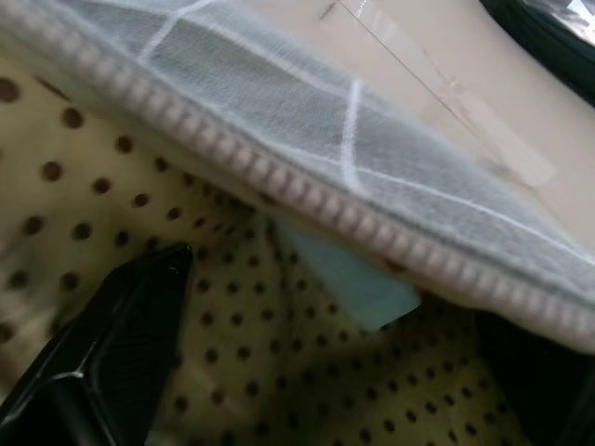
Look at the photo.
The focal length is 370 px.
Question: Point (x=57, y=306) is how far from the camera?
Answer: Close to 7.6 centimeters.

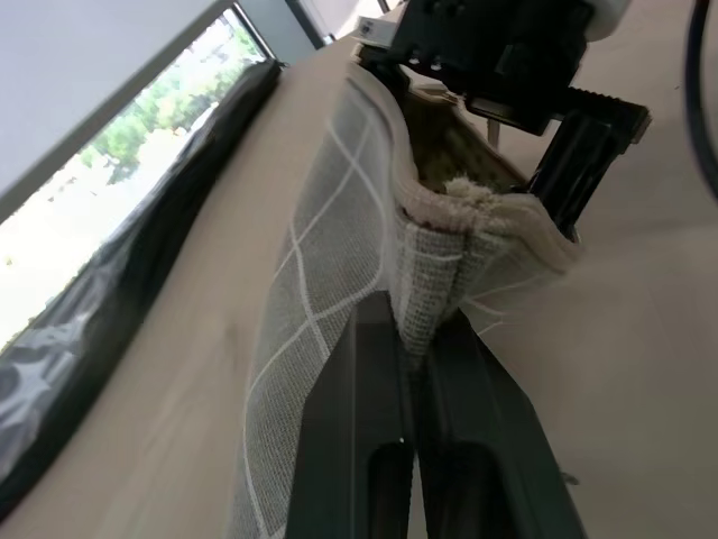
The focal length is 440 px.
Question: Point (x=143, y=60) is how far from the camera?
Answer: Close to 89.3 centimeters.

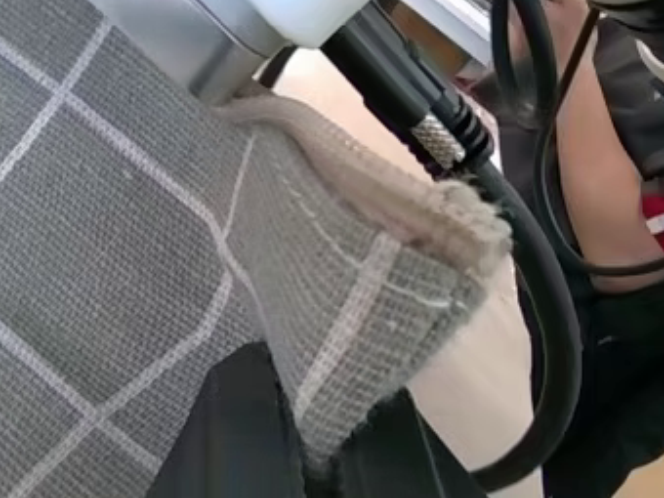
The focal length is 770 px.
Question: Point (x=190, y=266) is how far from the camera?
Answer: Close to 11.6 centimeters.

